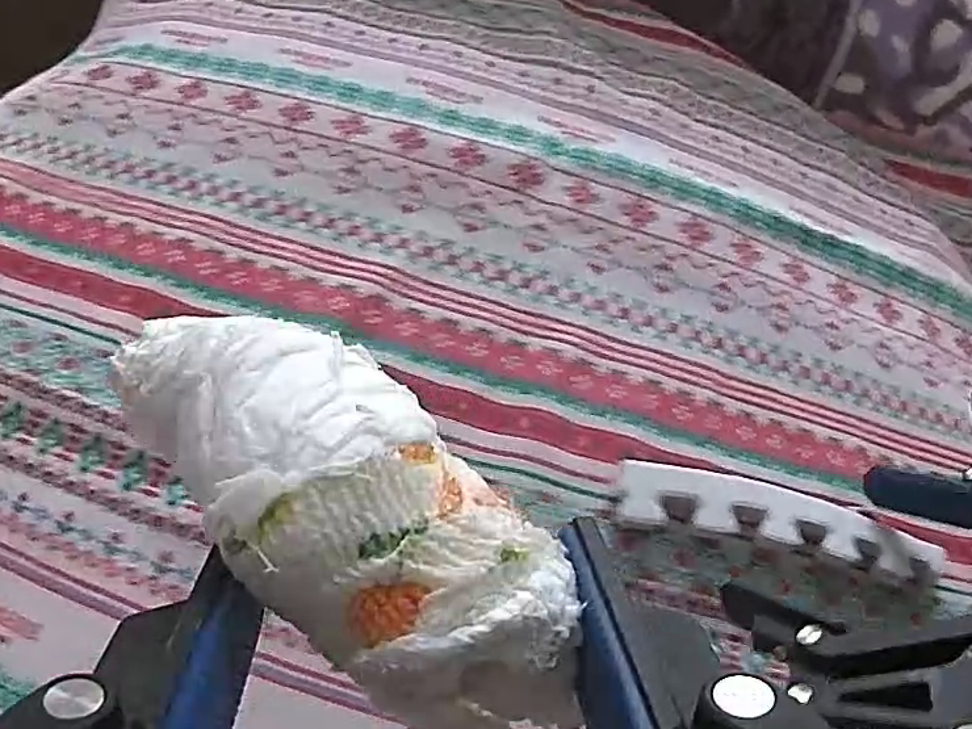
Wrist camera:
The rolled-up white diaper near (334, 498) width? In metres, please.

Approx. 0.031m.

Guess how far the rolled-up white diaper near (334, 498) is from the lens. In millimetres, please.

Approx. 99mm.

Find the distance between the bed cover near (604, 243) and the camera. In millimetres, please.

Approx. 361mm.

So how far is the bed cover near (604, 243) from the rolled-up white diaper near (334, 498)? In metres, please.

Approx. 0.287m.

